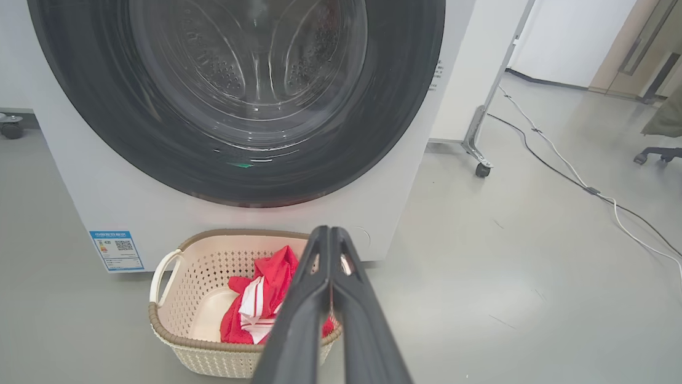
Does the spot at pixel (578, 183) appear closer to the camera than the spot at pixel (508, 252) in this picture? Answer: no
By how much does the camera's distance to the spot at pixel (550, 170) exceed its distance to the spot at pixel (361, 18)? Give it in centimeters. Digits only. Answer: 90.8
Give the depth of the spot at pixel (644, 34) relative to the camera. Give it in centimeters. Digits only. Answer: 219.9
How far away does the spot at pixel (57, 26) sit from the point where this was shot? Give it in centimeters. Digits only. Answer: 28.9
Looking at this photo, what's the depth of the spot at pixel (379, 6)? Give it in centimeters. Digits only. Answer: 34.8
